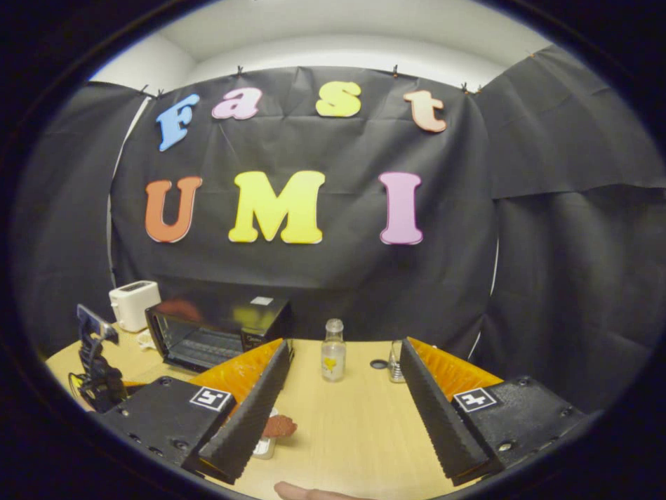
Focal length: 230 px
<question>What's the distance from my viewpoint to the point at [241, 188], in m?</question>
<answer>Approximately 0.778 meters.</answer>
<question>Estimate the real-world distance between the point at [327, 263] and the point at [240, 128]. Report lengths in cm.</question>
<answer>Around 74.2 centimeters.</answer>
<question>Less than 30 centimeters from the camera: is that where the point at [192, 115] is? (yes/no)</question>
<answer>no</answer>
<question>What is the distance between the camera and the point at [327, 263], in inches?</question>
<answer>It's 31.7 inches away.</answer>
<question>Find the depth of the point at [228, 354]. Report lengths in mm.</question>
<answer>Close to 498 millimeters.</answer>
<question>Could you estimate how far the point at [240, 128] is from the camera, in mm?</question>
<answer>Maybe 765 millimeters.</answer>
